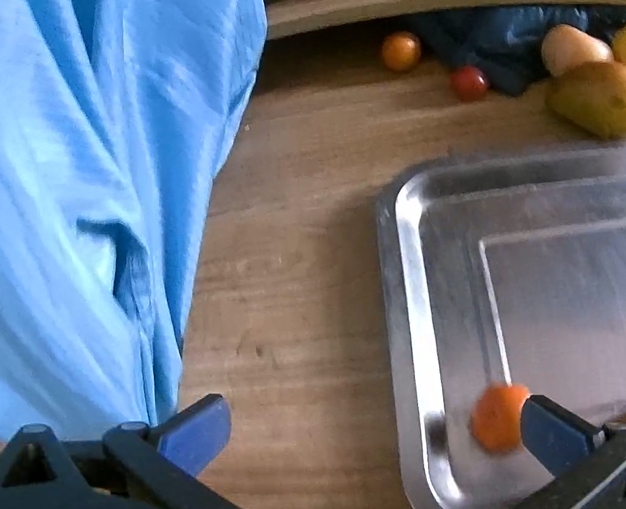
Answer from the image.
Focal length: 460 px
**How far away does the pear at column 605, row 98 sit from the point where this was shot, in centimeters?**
About 24.4cm.

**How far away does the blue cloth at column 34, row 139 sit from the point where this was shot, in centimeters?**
About 18.6cm.

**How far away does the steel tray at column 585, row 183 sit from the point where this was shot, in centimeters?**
About 26.8cm.

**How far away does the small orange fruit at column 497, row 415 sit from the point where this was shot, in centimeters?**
About 19.6cm.

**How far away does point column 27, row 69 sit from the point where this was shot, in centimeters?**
About 17.0cm.

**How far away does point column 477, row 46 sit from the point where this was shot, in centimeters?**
About 31.7cm.

